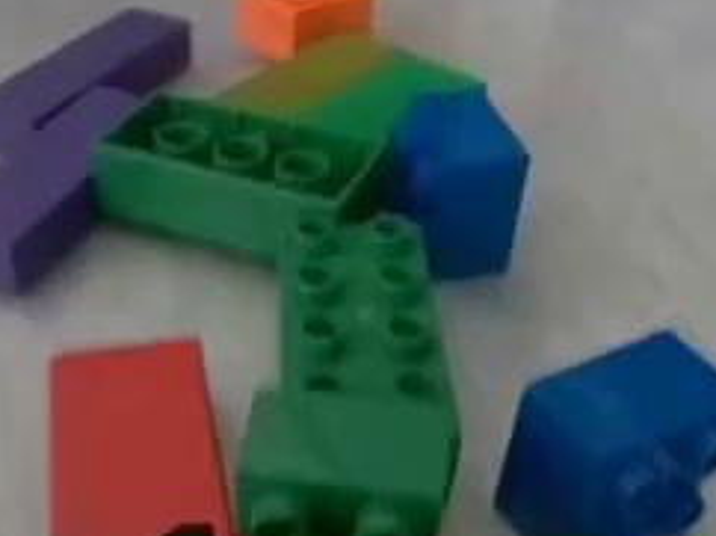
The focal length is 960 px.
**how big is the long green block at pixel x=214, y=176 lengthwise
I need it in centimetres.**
6.8 cm

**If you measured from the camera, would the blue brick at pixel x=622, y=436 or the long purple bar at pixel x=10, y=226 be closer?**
the blue brick

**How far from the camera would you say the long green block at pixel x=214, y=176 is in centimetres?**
22.0 cm

